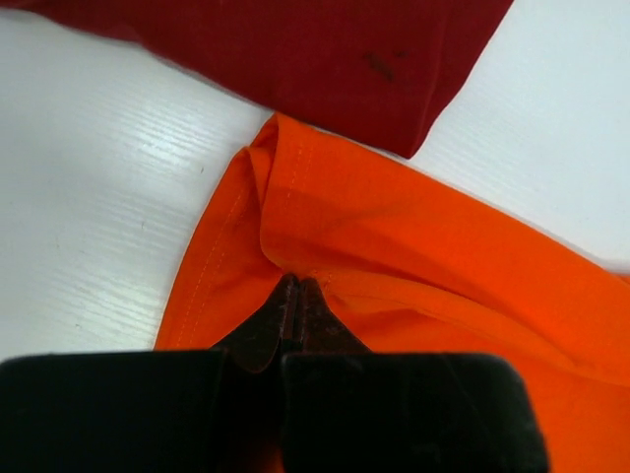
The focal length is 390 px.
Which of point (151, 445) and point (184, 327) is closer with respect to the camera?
point (151, 445)

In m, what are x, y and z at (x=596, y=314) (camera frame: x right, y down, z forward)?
(0.189, 0.049, 0.259)

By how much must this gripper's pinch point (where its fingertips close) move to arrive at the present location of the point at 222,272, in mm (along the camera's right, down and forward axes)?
(-44, 0, 51)

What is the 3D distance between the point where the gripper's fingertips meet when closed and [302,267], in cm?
5.6

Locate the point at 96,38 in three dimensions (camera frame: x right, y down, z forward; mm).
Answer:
(-103, -95, 178)

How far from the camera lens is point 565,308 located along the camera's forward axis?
9.98 inches

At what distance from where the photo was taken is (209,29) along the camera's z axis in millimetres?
167

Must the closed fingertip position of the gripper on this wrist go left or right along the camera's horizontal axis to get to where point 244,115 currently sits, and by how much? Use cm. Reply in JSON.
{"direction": "left", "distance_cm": 3.2}

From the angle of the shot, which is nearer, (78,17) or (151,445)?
(151,445)

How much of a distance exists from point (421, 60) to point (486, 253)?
11.7 centimetres

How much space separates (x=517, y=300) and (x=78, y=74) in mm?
273

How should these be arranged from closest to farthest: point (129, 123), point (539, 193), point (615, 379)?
1. point (129, 123)
2. point (539, 193)
3. point (615, 379)

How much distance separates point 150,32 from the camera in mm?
164

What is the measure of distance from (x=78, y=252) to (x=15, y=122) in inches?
2.58

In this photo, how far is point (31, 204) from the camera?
183 mm

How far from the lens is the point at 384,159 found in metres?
0.207

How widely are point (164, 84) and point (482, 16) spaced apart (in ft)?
0.565

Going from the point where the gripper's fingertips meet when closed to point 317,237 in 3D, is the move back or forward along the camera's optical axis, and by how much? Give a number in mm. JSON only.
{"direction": "forward", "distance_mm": 53}

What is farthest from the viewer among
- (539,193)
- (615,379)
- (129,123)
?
(615,379)

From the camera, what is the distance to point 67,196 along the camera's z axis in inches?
7.32

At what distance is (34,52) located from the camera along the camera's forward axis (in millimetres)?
174

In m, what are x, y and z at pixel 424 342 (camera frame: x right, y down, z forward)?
(0.066, 0.062, 0.236)

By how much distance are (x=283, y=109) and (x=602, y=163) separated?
0.700ft

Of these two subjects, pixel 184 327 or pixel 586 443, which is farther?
pixel 586 443

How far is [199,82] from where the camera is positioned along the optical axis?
0.625 feet

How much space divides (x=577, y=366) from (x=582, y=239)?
3.49 inches

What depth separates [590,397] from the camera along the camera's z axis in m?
0.282
